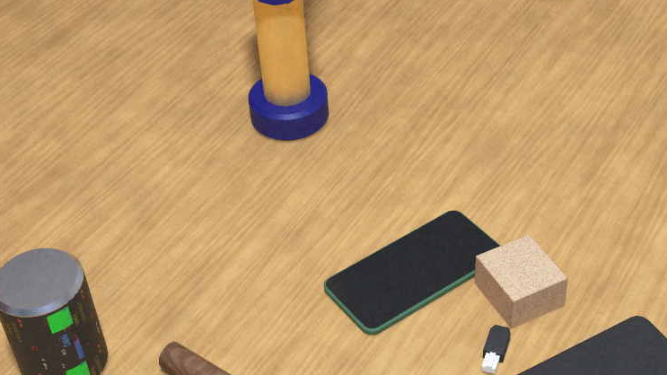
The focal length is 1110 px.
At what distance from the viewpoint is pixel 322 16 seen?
1.333m

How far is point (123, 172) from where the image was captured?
1145 mm

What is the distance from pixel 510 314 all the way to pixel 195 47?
21.20 inches

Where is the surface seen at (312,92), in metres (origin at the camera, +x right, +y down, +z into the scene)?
(-0.022, -0.099, 1.169)

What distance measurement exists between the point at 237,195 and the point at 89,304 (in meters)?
0.243

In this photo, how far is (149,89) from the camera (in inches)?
49.08

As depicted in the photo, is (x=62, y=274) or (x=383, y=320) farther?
(x=383, y=320)

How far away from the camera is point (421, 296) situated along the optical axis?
989 mm

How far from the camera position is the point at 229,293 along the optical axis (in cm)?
101.5

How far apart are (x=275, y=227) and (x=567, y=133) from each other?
1.061 feet

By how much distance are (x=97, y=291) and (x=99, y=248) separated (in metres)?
0.055

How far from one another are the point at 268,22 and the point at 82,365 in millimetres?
377

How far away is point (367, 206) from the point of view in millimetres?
1089

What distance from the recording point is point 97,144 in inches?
46.47

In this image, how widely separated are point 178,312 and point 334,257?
15.3cm

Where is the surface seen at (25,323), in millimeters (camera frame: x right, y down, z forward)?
(-240, 106, 872)

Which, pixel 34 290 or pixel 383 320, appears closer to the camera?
pixel 34 290

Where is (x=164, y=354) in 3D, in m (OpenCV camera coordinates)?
(-0.142, 0.141, 0.937)

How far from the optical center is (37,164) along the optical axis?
1.162m

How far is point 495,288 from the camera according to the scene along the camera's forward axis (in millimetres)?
967
